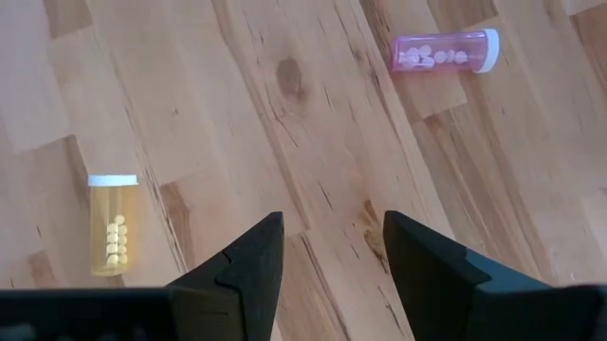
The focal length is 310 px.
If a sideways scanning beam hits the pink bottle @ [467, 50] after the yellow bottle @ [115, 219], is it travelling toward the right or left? Right.
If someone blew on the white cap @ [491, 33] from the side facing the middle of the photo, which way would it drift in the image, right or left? Right.
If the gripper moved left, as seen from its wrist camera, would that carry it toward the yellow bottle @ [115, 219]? Yes.
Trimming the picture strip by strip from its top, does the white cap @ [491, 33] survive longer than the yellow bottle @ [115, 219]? No.
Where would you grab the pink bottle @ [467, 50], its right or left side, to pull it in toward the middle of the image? Left.
